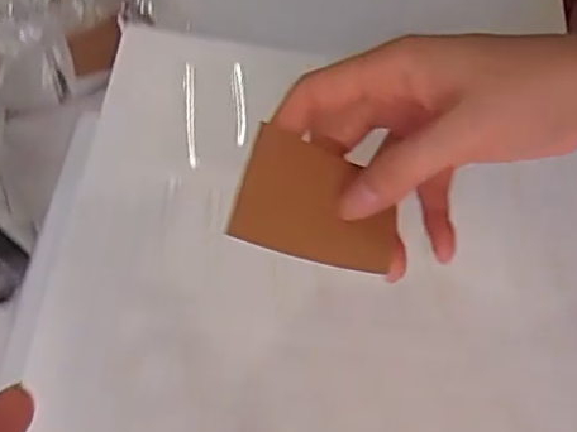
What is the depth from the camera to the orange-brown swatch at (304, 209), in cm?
30.0
